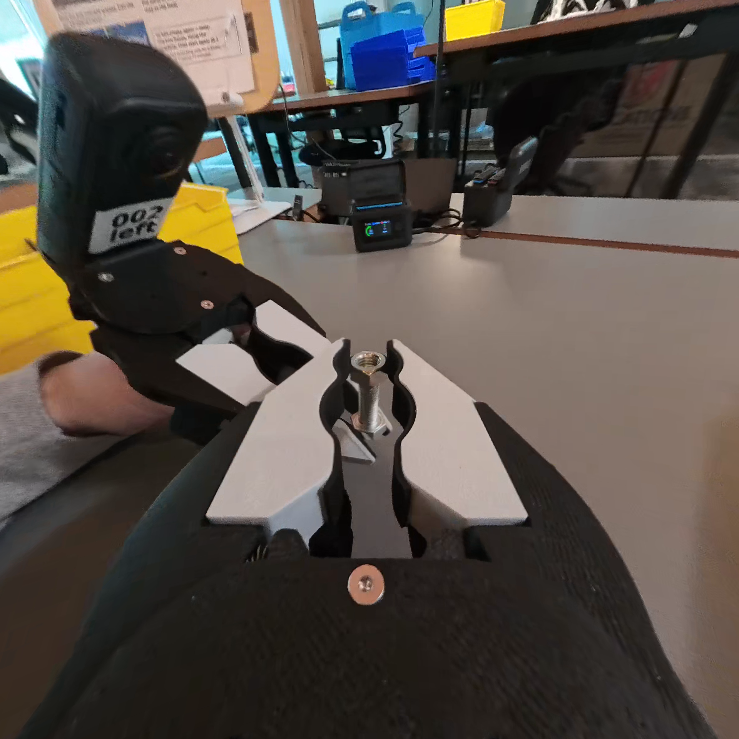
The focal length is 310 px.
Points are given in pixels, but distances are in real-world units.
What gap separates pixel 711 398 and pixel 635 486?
9.4cm

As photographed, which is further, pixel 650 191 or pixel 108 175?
pixel 650 191

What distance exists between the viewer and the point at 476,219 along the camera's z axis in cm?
42.9

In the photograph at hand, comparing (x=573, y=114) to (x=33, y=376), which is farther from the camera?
(x=573, y=114)

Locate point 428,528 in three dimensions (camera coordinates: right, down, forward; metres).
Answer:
(0.013, 0.036, 0.071)

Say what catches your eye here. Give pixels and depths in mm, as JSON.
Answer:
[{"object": "steel bolt", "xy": [367, 400], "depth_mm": 145}, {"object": "steel nut", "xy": [367, 361], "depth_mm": 143}, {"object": "small screen", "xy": [381, 228], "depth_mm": 389}]

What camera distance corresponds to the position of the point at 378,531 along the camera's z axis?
6.41 inches

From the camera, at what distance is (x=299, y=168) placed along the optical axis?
3.584m

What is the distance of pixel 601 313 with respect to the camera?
27.1cm

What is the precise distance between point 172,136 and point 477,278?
0.953 feet

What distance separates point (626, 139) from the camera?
2.733 m

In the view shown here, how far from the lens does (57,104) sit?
3.69 inches

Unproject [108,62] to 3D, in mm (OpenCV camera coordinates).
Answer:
(-77, -91, 92)

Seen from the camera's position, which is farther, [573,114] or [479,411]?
[573,114]

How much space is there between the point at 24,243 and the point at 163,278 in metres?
0.353

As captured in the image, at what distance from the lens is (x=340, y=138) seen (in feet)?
7.862

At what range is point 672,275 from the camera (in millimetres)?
300

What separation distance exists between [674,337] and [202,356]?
329 millimetres
